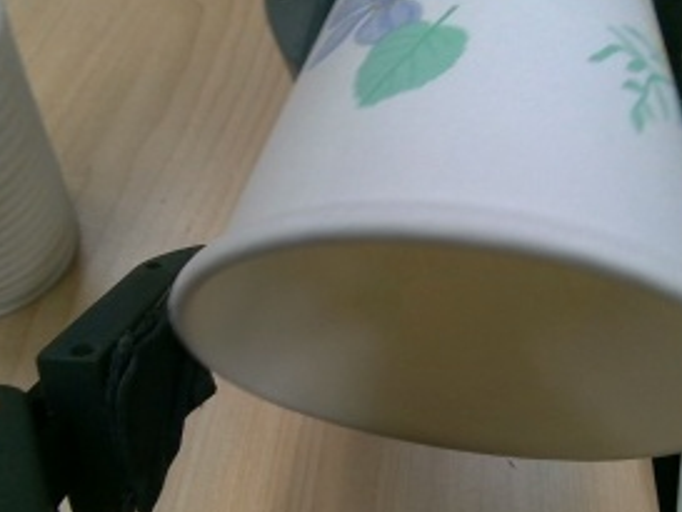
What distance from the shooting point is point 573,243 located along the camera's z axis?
0.05m

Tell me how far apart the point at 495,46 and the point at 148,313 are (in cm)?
5.9

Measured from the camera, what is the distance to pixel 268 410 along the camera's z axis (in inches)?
7.77

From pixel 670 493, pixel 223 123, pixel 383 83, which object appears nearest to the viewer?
pixel 383 83

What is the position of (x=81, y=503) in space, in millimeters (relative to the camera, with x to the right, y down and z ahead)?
(-37, 35, 77)

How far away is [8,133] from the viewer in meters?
0.15

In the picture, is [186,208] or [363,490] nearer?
[363,490]

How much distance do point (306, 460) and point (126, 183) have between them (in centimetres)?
13.9

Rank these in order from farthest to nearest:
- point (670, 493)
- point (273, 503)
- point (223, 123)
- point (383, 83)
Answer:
1. point (223, 123)
2. point (670, 493)
3. point (273, 503)
4. point (383, 83)

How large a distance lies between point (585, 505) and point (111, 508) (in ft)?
0.61

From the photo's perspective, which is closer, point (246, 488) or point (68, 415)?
point (68, 415)

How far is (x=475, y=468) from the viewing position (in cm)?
20.0

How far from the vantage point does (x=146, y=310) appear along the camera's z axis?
0.08m

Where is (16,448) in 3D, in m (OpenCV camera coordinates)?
(-0.036, 0.022, 0.062)

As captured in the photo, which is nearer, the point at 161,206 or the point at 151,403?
the point at 151,403

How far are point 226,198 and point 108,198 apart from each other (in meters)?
0.05

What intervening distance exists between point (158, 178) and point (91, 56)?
0.08 metres

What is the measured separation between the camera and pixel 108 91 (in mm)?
263

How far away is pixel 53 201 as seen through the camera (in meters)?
0.19

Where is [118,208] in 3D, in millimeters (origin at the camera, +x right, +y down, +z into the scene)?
(-92, -20, 231)

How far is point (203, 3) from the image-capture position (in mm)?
311

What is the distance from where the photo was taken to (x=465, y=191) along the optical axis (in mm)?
49
